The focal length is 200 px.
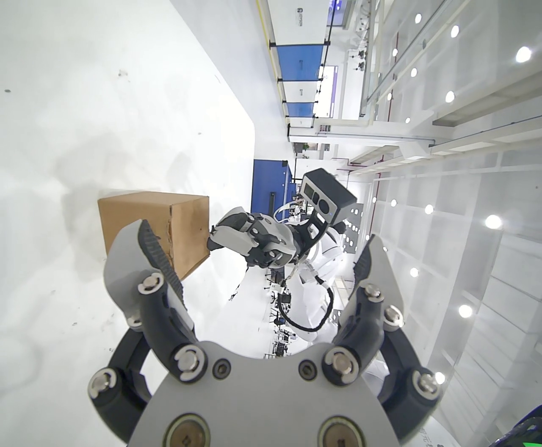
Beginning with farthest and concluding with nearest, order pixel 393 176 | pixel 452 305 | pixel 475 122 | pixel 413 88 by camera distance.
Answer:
pixel 393 176 > pixel 413 88 > pixel 452 305 > pixel 475 122

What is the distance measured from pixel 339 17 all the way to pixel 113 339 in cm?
745.8

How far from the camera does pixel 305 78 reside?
4310 mm

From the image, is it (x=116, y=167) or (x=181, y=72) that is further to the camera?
(x=181, y=72)

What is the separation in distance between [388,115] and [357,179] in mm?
2193

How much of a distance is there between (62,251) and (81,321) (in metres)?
0.073

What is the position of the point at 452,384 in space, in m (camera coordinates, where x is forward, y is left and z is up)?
(4.438, -4.641, -3.827)

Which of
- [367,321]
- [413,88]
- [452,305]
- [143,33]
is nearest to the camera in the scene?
[367,321]

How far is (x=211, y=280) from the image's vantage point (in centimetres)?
50.5

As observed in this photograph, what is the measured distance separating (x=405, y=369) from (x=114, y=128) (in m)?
0.288

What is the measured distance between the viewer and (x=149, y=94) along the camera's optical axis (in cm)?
24.2

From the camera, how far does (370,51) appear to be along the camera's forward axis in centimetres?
520.6

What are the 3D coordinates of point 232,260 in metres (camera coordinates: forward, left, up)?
(0.668, 0.102, -0.107)

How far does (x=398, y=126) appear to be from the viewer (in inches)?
207.03

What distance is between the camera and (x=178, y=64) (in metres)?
0.286

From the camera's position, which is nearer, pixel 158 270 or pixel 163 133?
pixel 158 270

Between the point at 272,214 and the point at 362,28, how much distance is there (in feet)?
23.218

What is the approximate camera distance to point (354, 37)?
529.7 cm

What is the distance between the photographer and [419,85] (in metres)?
4.793

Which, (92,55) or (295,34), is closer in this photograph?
(92,55)

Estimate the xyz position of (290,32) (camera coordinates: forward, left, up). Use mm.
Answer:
(3140, -441, 3215)

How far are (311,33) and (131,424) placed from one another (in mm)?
4533

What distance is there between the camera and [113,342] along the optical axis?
8.75 inches
